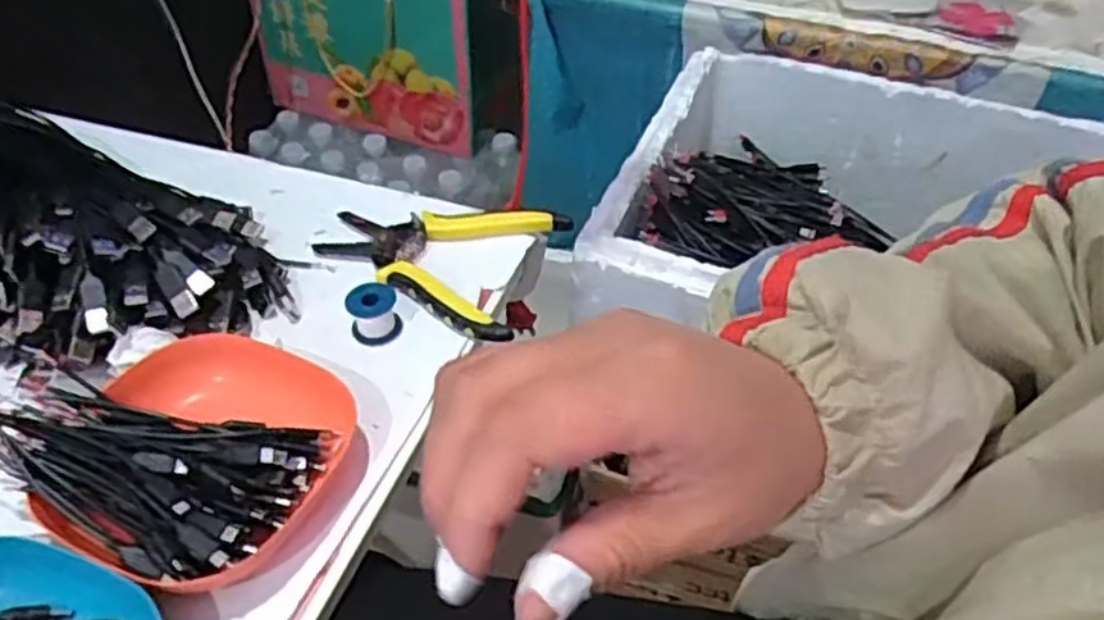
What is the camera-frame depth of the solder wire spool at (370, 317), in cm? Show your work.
Edges: (367, 282), (380, 345)
Physical size across the view ≈ 3.9 cm
Size in the image = √((380 - 367)² + (345 - 282)²) = 64 px
Focal length ≈ 850 px
Distance from the camera = focal length · physical size / size in the image = 850 · 3.9 / 64 = 51.8 cm
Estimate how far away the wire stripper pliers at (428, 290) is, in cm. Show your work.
Edges: (345, 224), (568, 219)
Physical size across the view ≈ 14.8 cm
Size in the image = √((568 - 345)² + (224 - 219)²) = 223 px
Distance from the camera = focal length · physical size / size in the image = 850 · 14.8 / 223 = 56.4 cm
